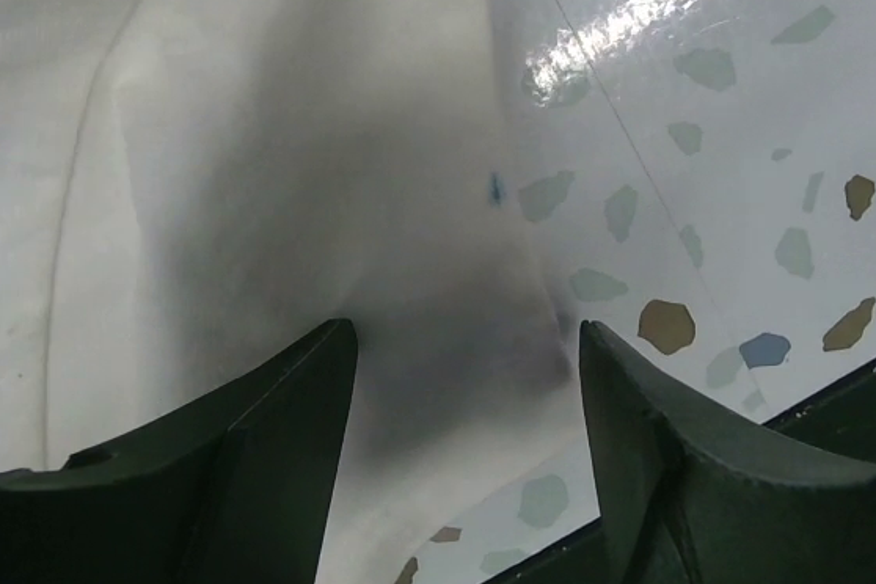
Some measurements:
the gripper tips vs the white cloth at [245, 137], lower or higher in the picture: lower
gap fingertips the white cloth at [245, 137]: 2.6 in
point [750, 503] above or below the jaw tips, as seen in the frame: below
